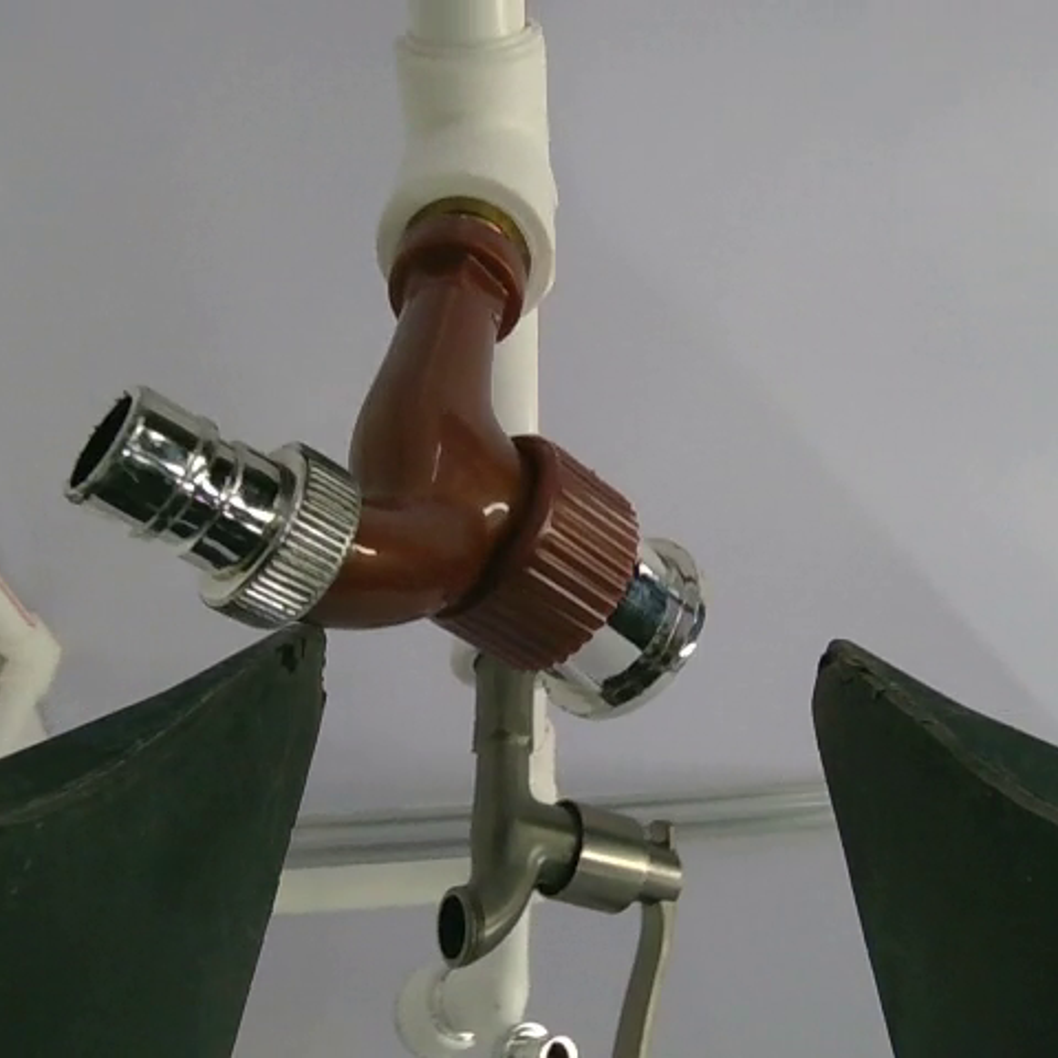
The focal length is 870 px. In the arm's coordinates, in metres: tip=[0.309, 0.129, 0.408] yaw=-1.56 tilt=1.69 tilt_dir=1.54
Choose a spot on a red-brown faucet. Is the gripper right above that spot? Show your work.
Red-brown faucet: at (457, 523)
Going straight down, the gripper lands at: (560, 632)
Gap right in the picture ≈ -0.010 m
Gap up in the picture ≈ -0.020 m, after correcting for the viewing angle (in raw pixels, the point is above the landing spot)
Picture right, in the arm's axes = (cos(yaw), sin(yaw)) = (cos(-1.56), sin(-1.56)) = (0.011, -1.000)
Picture up, in the arm's axes = (-sin(yaw), cos(yaw)) = (1.000, 0.011)
Move = gap right × picture right + gap up × picture up = -0.010 × (0.011, -1.000) + (-0.020) × (1.000, 0.011) = (-0.020, 0.010) m
New position = tip + move = (0.309, 0.129) + (-0.020, 0.010) = (0.289, 0.139) m
Length of the move = √((-0.020)² + 0.010²) = 0.022 m
Lined up (within 0.02 m)? 0.022 ≥ 0.02, so no
